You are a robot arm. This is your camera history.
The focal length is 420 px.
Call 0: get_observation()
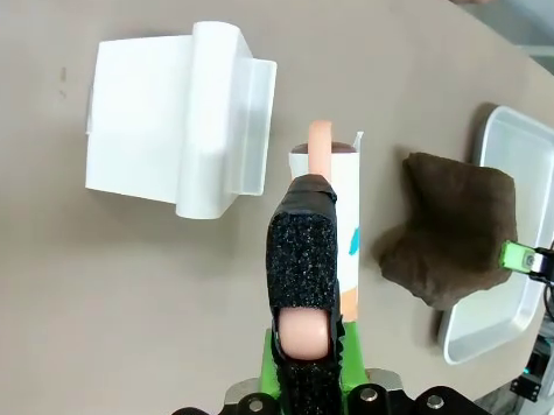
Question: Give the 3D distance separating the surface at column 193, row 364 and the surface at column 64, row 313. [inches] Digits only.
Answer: 5.0

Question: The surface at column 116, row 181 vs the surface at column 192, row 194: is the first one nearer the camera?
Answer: no

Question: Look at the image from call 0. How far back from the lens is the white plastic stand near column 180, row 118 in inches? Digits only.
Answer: 9.5

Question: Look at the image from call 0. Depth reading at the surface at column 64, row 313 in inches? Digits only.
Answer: 11.3

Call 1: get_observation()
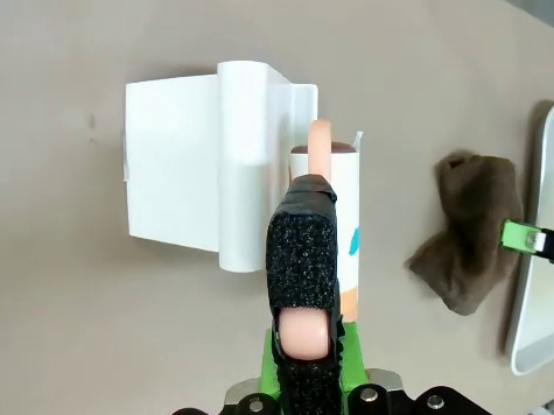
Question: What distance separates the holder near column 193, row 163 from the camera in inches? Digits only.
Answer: 9.5

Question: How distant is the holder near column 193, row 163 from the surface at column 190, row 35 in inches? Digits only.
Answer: 4.0

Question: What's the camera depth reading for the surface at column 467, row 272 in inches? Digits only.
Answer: 14.4

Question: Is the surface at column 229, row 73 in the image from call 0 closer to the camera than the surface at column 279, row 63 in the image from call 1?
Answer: yes

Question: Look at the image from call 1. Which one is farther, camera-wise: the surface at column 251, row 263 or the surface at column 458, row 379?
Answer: surface at column 458, row 379

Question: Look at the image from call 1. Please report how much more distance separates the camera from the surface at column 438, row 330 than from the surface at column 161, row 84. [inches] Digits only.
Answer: 7.0

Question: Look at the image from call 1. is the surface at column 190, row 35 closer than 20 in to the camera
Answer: yes

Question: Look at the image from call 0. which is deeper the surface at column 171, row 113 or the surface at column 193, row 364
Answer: surface at column 193, row 364

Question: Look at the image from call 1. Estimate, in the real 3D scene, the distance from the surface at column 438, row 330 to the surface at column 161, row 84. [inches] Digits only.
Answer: 14.7

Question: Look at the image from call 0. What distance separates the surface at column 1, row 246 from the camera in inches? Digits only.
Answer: 10.1

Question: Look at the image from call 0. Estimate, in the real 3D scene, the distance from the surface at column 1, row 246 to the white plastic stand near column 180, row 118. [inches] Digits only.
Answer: 6.3

